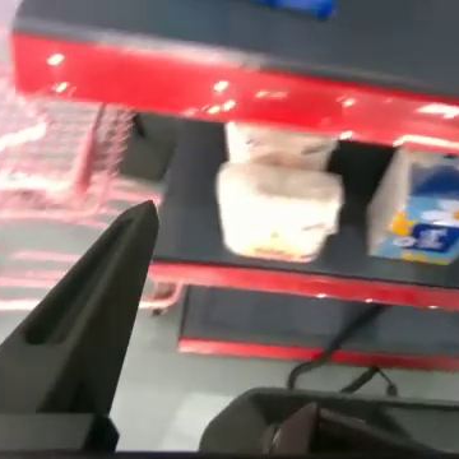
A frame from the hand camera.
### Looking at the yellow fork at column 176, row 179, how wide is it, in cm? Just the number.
Not found.

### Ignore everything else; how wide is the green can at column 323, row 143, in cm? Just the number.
Not visible.

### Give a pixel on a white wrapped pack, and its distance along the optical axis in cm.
column 279, row 209, 56.6 cm

